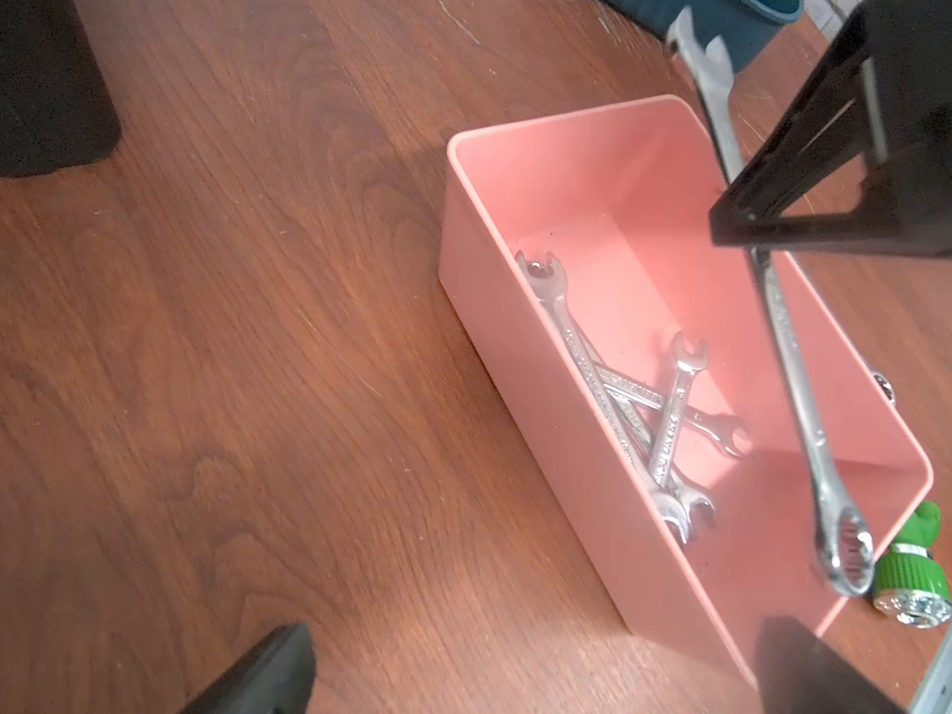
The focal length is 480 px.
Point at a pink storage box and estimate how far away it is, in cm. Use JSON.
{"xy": [599, 184], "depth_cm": 29.5}
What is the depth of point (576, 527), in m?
0.238
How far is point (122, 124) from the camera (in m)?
0.234
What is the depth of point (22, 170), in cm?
20.2
